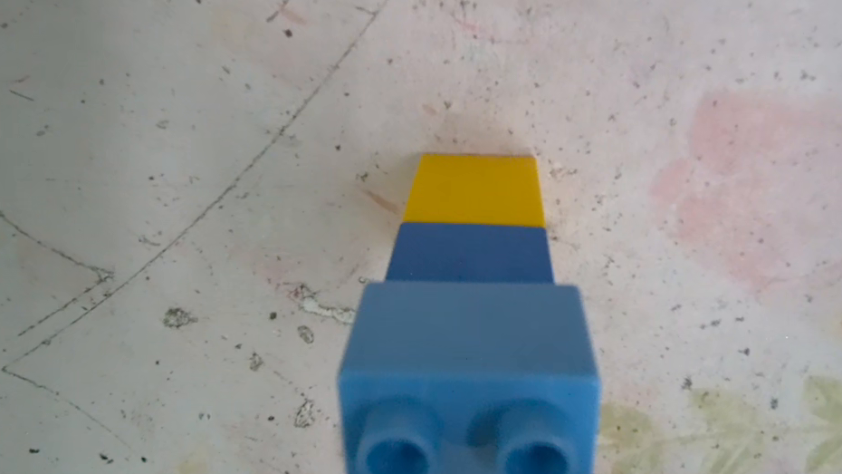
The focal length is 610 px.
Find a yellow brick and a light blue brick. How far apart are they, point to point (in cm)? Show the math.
Yellow brick: at (483, 190), depth ≈ 15.0 cm
Light blue brick: at (472, 386), depth ≈ 7.3 cm
Offset in the image plane ≈ 2.0 cm
Depth offset = 15.0 - 7.3 = 7.7 cm
Distance = √(offset in the image plane² + depth offset²) = √(2.0² + 7.7²) = 8.0 cm
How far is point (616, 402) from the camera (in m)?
0.20
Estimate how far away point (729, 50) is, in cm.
15.4
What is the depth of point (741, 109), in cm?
16.0
